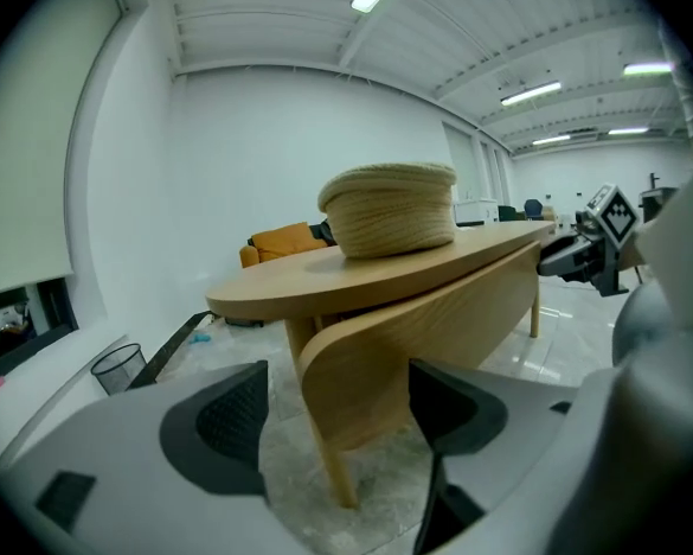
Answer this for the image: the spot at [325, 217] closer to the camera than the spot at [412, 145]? yes
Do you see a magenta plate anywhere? no
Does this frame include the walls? yes
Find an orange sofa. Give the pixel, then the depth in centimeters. [278, 244], 139 centimetres
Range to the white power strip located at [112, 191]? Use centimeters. no white power strip visible
